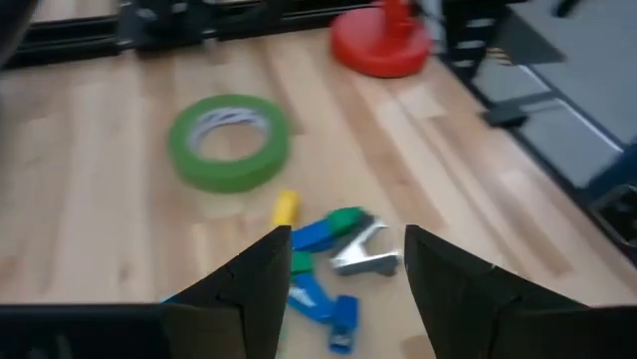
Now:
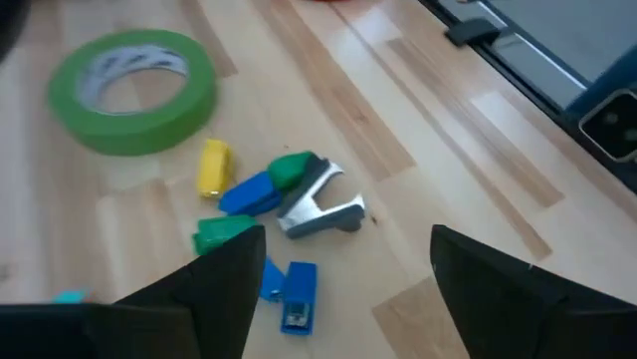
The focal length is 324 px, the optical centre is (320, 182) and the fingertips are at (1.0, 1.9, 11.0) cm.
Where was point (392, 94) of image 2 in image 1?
[431, 164]
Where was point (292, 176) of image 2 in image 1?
[345, 225]
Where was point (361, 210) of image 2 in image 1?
[399, 261]
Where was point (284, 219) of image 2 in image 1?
[336, 259]
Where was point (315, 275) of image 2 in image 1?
[357, 307]
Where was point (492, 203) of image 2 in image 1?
[507, 265]
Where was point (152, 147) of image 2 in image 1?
[238, 188]
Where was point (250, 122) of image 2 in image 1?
[314, 176]
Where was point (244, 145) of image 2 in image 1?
[310, 195]
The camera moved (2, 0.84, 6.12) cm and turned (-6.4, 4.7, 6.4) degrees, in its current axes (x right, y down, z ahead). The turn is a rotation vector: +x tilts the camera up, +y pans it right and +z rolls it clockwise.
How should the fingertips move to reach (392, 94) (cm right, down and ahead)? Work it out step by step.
Same point in image 1: (431, 164)
Lens distortion: small
With the camera's turn undone = (431, 164) rotated by (6.4, -4.7, -6.4) degrees = (399, 117)
Disparity in y = 117 − 94 = 23 px
Pixels from centre = 117 − 182 = -65 px
Depth = (focal length × move down − pixels from centre × move ahead) / disparity = (324 × 0.84 − (-65) × 6.12) / 23 = (272.16 − (-397.8)) / 23 = 669.96 / 23 = 29.1 cm
Right of the camera = (x − centre x) × depth / focal length = (392 − 320) × 29.1 / 324 = 6.5 cm
Down from the camera = (y − centre y) × depth / focal length = (94 − 182) × 29.1 / 324 = -7.9 cm
From the fingertips = (right, down, depth) − fingertips = (6.5, -7.9, 29.1) − (1.0, 1.9, 11.0) = (5.5, -9.8, 18.1) cm
Would closing now pinch that exact spot? no
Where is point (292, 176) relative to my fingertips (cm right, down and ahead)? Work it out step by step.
Same point in image 1: (345, 225)
Lens distortion: small
With the camera's turn undone = (345, 225) rotated by (6.4, -4.7, -6.4) degrees = (321, 187)
Disparity in x = 321 − 292 = 29 px
Pixels from centre = 321 − 320 = 1 px
Depth = (focal length × move right − pixels from centre × move ahead) / disparity = (324 × 2 − 1 × 6.12) / 29 = (648 − 6.12) / 29 = 641.88 / 29 = 22.1 cm
Right of the camera = (x − centre x) × depth / focal length = (292 − 320) × 22.1 / 324 = -1.9 cm
Down from the camera = (y − centre y) × depth / focal length = (176 − 182) × 22.1 / 324 = -0.4 cm
From the fingertips = (right, down, depth) − fingertips = (-1.9, -0.4, 22.1) − (1.0, 1.9, 11.0) = (-2.9, -2.3, 11.1) cm
Would closing now pinch that exact spot? no
